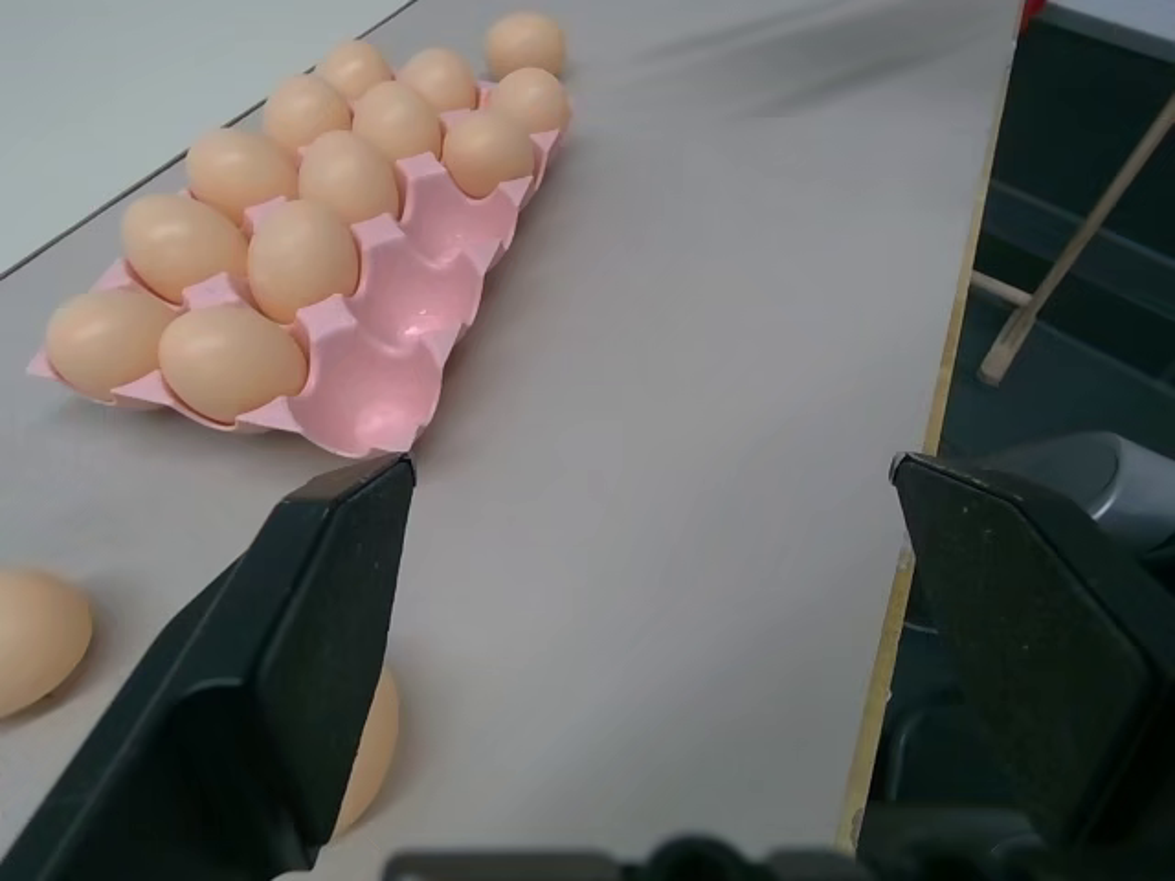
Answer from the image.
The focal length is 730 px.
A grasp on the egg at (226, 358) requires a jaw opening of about 0.04 meters.
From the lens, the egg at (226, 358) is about 0.22 meters away.
